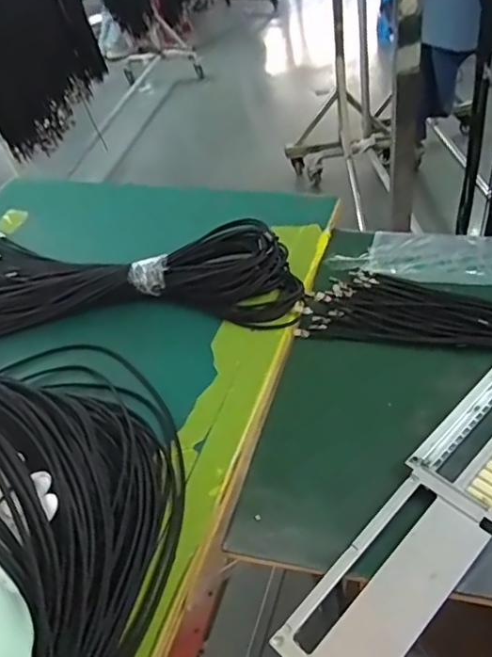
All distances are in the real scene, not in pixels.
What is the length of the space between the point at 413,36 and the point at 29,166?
6.091 feet

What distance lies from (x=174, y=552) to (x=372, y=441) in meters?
0.212

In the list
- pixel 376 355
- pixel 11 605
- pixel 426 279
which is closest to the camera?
pixel 11 605

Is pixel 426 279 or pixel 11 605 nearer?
pixel 11 605

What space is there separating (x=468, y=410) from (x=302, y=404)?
0.563ft

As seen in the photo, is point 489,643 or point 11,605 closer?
point 11,605

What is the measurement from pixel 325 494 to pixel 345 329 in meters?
0.222

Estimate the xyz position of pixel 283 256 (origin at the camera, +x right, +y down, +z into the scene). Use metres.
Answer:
(0.053, -0.090, 0.716)

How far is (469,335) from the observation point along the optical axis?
1.886 feet

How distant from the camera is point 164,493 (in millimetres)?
501

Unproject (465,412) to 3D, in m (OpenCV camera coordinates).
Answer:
(0.222, 0.086, 0.511)

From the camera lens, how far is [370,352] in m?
0.606

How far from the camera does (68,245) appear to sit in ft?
2.885

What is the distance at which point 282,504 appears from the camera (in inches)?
19.06

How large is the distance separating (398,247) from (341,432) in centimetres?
31.8

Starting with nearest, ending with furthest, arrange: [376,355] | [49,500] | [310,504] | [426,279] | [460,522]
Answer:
1. [49,500]
2. [460,522]
3. [310,504]
4. [376,355]
5. [426,279]

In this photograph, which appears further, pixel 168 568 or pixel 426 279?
pixel 426 279

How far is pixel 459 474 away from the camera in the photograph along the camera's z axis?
0.465m

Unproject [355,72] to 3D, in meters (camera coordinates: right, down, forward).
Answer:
(0.430, -0.958, 2.143)

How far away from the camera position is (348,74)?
2167 mm

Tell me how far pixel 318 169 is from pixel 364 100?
12.08 inches

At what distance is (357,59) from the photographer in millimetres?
2121

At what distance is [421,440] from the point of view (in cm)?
49.6
